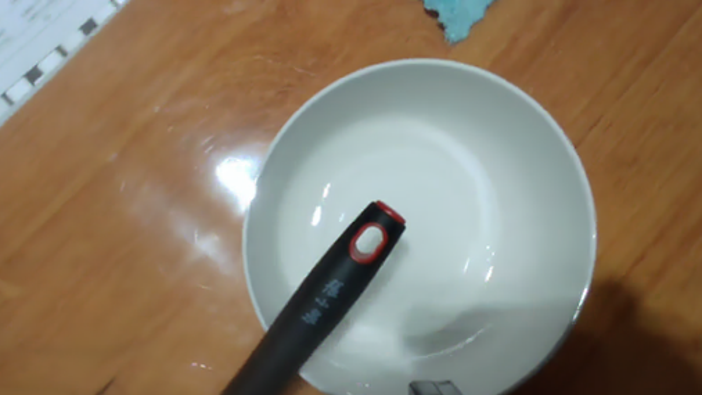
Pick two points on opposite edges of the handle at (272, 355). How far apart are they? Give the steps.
True span ≈ 2.2 cm
Endpoints: (259, 345), (295, 373)
Span in pixels = √((295 - 259)² + (373 - 345)²) = 46 px
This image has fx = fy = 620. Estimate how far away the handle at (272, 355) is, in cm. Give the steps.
Distance from the camera = focal length × true span / span in pixels = 620 × 2.2 / 46 = 29.7 cm
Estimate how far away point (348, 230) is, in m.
0.287
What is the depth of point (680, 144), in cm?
40.5
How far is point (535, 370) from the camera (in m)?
0.322
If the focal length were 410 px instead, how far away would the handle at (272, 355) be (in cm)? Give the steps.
Distance from the camera = focal length × true span / span in pixels = 410 × 2.2 / 46 = 19.6 cm
